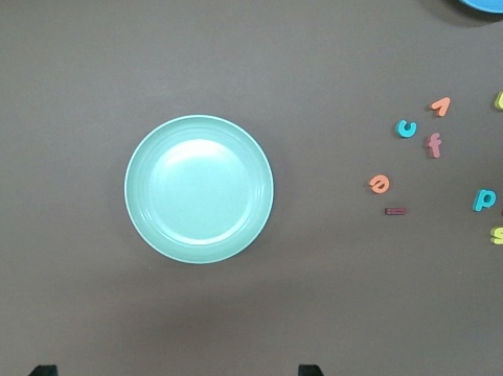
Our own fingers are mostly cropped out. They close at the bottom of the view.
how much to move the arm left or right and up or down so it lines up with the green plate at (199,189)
0.1 centimeters to the right, then 7.0 centimeters up
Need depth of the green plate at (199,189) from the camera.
55.7 centimeters
